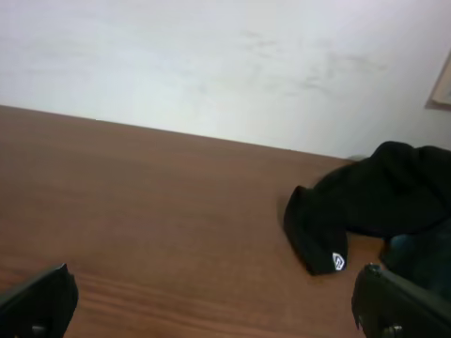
(1) Distance of the dark garment @ 432,193 from the lens, in centimeters? Format: JSON
Solution: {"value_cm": 38.9}
(2) Which way must you shift to be aligned with the dark garment @ 432,193: left or right? Format: JSON
Solution: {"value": "right"}
